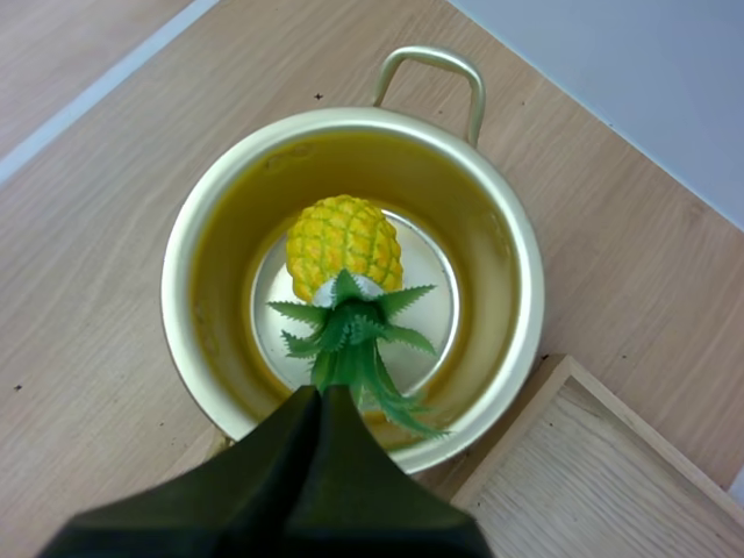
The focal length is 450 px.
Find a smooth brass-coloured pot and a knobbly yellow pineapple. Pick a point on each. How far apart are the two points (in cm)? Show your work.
Smooth brass-coloured pot: pixel (178, 305), depth: about 18.6 cm
Knobbly yellow pineapple: pixel (344, 245), depth: about 20.6 cm
Offset across the image: about 7.3 cm
Depth offset = 20.6 - 18.6 = 2.0 cm
Total distance = sqrt(offset across the image^2 + depth offset^2) = sqrt(7.3^2 + 2.0^2) = 7.6 cm
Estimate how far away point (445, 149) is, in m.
0.204
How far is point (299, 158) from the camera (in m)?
0.219
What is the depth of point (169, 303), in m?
0.186
